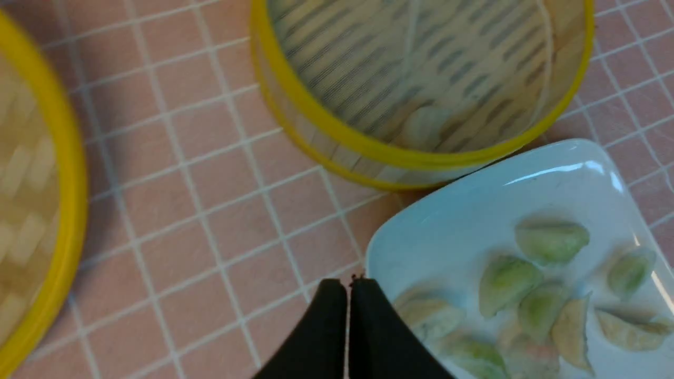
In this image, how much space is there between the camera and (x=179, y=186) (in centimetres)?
34.7

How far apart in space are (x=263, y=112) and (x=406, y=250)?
0.506ft

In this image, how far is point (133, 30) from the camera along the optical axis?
36.8cm

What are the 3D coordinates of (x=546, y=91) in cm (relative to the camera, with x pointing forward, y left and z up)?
(37.2, -16.2, 8.1)

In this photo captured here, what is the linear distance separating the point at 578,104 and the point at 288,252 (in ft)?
0.964

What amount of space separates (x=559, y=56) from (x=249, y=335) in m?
0.319

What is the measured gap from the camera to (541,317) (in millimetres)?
356

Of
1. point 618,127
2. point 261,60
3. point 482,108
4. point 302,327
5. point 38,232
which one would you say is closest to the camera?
point 302,327

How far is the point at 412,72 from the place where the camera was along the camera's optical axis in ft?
1.226

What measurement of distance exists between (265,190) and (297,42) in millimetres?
115

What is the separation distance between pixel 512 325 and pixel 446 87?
0.190 metres

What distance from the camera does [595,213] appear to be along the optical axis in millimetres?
402

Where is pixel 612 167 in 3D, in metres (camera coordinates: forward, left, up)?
(0.393, -0.225, 0.023)

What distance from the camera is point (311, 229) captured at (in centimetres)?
35.7

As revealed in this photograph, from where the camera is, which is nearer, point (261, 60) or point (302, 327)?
point (302, 327)

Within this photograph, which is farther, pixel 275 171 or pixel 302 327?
pixel 275 171

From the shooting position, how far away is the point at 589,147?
1.284ft

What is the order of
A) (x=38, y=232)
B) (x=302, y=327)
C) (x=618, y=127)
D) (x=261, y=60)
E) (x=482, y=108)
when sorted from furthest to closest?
1. (x=618, y=127)
2. (x=482, y=108)
3. (x=261, y=60)
4. (x=38, y=232)
5. (x=302, y=327)

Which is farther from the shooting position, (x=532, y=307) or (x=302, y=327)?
(x=532, y=307)

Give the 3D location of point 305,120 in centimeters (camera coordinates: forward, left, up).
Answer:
(32.0, 2.3, 5.1)

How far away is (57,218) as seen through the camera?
0.914 feet

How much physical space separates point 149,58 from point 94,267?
0.529ft

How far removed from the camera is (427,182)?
0.357 meters
